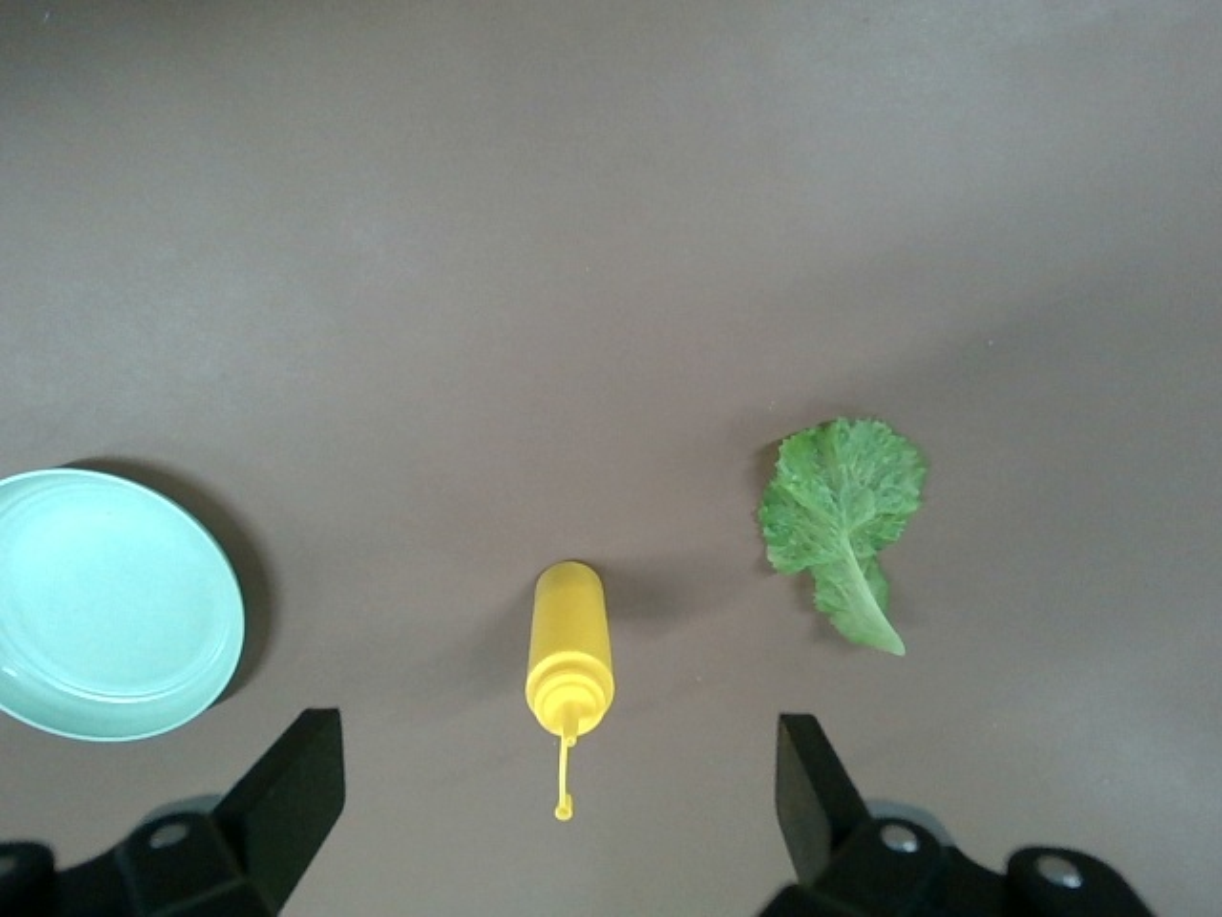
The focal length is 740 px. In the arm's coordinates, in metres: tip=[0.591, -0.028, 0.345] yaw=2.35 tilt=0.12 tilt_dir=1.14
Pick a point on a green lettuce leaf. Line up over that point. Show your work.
Green lettuce leaf: pixel (842, 495)
Where the gripper would land: (572, 435)
Error right in the picture ≈ 0.181 m
Error up in the picture ≈ -0.041 m
Picture right, in the arm's axes = (cos(yaw), sin(yaw)) = (cos(2.35), sin(2.35)) = (-0.703, 0.711)
Picture up, in the arm's axes = (-sin(yaw), cos(yaw)) = (-0.711, -0.703)
Move = error right × picture right + error up × picture up = 0.181 × (-0.703, 0.711) + (-0.041) × (-0.711, -0.703) = (-0.098, 0.158) m
Target = tip + move = (0.591, -0.028) + (-0.098, 0.158) = (0.493, 0.130) m
Distance to move = √((-0.098)² + 0.158²) = 0.186 m
Lined up before moving (within 0.02 m)? 0.186 ≥ 0.02, so no
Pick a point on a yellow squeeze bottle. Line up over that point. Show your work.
Yellow squeeze bottle: pixel (569, 682)
Where the gripper would land: (572, 435)
Error right in the picture ≈ -0.003 m
Error up in the picture ≈ -0.104 m
Picture right, in the arm's axes = (cos(yaw), sin(yaw)) = (cos(2.35), sin(2.35)) = (-0.703, 0.711)
Picture up, in the arm's axes = (-sin(yaw), cos(yaw)) = (-0.711, -0.703)
Move = error right × picture right + error up × picture up = -0.003 × (-0.703, 0.711) + (-0.104) × (-0.711, -0.703) = (0.076, 0.071) m
Target = tip + move = (0.591, -0.028) + (0.076, 0.071) = (0.667, 0.043) m
Distance to move = √(0.076² + 0.071²) = 0.104 m
Lined up before moving (within 0.02 m)? 0.104 ≥ 0.02, so no
